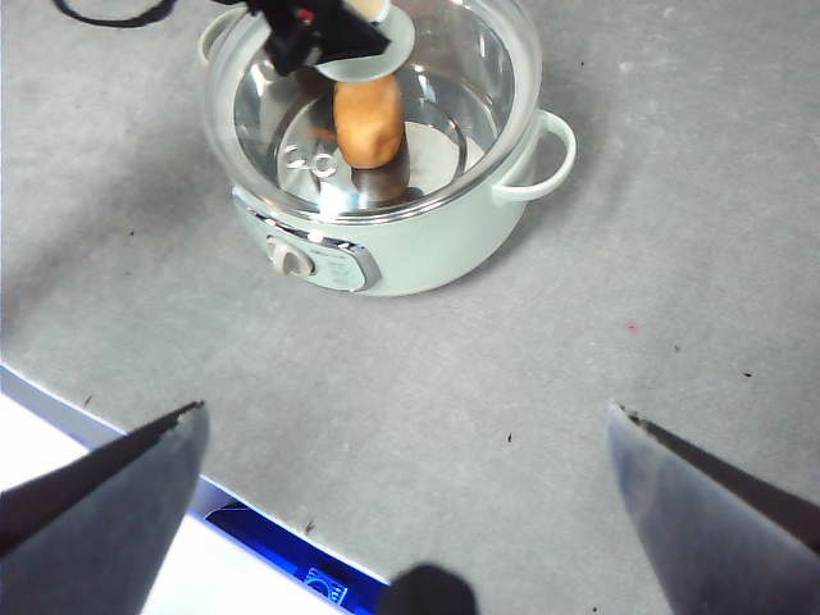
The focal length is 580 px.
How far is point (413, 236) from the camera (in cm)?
38.8
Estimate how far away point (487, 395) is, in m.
0.46
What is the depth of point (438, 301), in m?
0.49
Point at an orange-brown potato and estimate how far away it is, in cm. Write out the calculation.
Location: (368, 118)
Edge pixels: (334, 128), (403, 117)
Size in the image = √((403 - 334)² + (128 - 117)²) = 70 px
True size ≈ 5.3 cm
Distance = focal length · true size / size in the image = 580 · 5.3 / 70 = 43.9 cm
